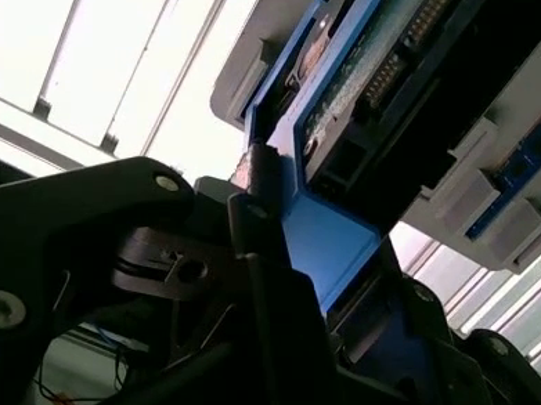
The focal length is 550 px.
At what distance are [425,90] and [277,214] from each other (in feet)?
0.130

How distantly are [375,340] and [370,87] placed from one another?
5.4cm

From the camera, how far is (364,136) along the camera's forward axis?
0.120m

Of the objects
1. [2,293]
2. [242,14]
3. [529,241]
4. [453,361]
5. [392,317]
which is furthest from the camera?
[529,241]

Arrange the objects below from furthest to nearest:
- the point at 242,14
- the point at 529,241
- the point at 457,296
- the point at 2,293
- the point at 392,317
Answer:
the point at 457,296 > the point at 529,241 > the point at 242,14 > the point at 392,317 > the point at 2,293

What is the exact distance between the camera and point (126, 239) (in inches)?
3.95

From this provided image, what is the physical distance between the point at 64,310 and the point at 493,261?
299 millimetres

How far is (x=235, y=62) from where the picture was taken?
283 mm

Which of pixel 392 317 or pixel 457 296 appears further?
pixel 457 296

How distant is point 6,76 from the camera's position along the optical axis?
296mm

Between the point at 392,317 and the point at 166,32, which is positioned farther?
the point at 166,32

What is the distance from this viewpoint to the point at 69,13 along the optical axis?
0.280m

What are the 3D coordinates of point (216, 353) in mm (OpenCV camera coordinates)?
(-8, 23, 81)

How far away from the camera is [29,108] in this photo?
305 millimetres

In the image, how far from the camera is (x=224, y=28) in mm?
282

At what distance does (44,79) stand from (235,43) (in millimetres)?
106

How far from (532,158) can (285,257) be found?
0.227 m

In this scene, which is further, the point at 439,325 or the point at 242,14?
the point at 242,14

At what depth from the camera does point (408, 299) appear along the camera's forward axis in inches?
4.58

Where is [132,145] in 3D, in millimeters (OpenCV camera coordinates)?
(-79, -32, 314)

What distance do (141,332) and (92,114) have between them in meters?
0.920

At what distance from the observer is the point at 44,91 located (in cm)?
30.1

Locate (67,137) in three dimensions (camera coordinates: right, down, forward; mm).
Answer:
(-115, -36, 312)
